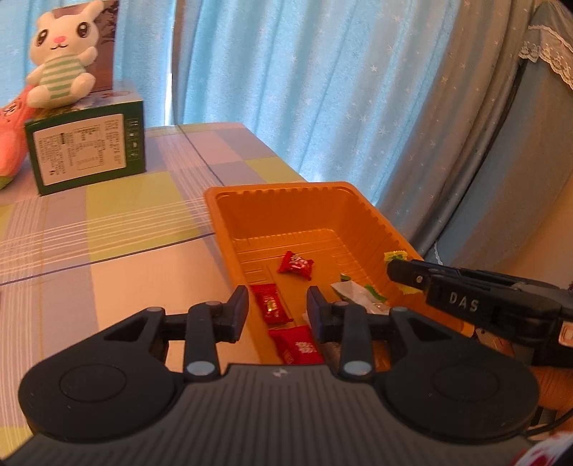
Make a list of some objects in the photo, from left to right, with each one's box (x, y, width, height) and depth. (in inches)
1. green cardboard box: [25, 84, 120, 111]; 12.9 in
2. blue curtain: [174, 0, 287, 202]; 29.1 in
3. orange plastic basket: [205, 182, 268, 181]; 15.5 in
4. red candy wrapper: [251, 284, 42, 40]; 9.9 in
5. red candy wrapper: [269, 325, 55, 40]; 8.4 in
6. red candy wrapper: [278, 251, 36, 29]; 12.2 in
7. white green snack packet: [331, 280, 59, 35]; 10.3 in

